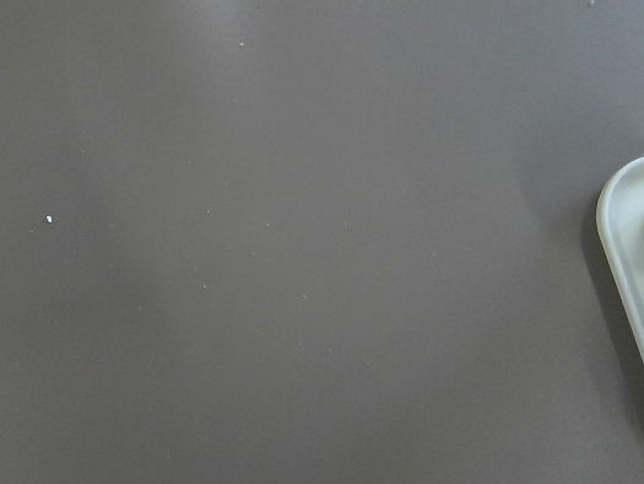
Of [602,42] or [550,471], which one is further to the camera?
[602,42]

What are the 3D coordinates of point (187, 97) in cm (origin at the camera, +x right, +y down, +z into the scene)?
(-7.3, -7.8, 30.5)

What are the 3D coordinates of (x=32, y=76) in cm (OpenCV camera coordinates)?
(-15.5, -8.8, 29.8)

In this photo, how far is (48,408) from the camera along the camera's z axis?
0.280 m

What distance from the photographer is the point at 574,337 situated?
31.1cm

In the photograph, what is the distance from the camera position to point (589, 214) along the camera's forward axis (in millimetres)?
319

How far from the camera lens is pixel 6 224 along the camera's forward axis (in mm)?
288

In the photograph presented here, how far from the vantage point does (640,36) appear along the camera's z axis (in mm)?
334

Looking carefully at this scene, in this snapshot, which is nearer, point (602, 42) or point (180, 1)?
point (180, 1)

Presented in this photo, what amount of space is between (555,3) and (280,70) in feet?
0.536

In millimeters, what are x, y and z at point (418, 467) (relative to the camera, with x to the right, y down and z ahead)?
(49, 115, 295)

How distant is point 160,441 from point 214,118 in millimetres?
169

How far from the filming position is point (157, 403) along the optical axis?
0.286 m

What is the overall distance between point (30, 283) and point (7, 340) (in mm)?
31

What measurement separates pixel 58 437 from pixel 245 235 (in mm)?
138

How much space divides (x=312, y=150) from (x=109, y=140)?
0.108 metres

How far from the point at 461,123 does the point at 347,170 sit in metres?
0.069

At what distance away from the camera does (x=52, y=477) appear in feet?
0.909

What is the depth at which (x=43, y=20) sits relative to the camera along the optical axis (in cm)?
30.2

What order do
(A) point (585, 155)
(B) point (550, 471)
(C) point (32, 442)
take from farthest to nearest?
(A) point (585, 155)
(B) point (550, 471)
(C) point (32, 442)

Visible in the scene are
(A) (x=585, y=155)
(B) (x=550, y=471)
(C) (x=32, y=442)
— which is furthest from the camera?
(A) (x=585, y=155)

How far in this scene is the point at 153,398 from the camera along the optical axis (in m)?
0.286
